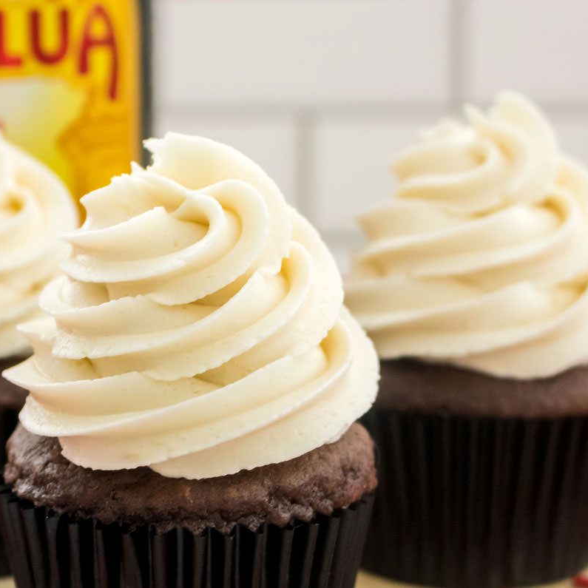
To grasp the white frosting swirl at pixel (194, 325), the gripper must open about 0.064m.
